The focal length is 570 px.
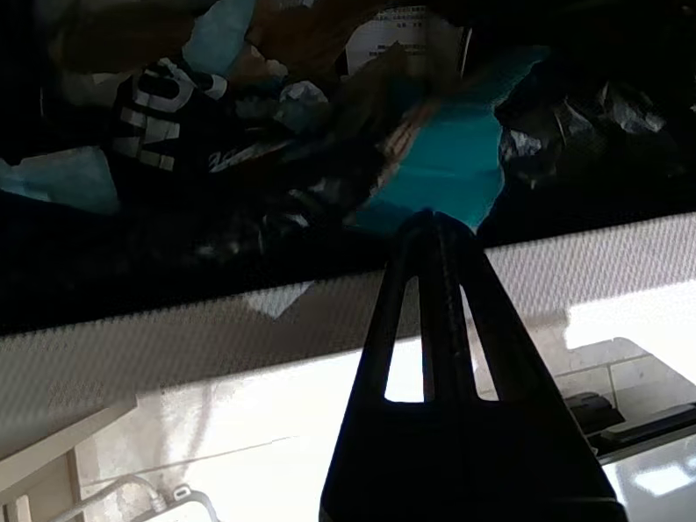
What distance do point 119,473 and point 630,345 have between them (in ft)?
2.138

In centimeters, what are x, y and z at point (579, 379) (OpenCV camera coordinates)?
(29.8, 15.3, 71.9)

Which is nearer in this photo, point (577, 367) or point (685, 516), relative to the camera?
point (685, 516)

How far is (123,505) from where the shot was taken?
0.679 meters

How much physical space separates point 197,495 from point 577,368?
0.492m

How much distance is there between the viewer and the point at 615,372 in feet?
2.369

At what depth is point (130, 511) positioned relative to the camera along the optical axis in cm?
67.8

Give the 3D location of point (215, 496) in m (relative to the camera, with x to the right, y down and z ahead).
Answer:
(-0.157, 0.279, 0.689)

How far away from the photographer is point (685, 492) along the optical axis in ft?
1.483

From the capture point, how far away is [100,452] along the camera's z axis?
26.99 inches

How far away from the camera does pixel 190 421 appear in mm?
694

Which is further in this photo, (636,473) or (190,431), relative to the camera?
(190,431)

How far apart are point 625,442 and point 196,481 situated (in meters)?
0.480

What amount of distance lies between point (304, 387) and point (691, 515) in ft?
1.393

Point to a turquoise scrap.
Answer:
(450, 163)

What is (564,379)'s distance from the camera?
0.720 m

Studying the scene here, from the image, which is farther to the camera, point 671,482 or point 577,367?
point 577,367

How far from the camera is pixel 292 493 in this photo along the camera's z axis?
0.694 meters
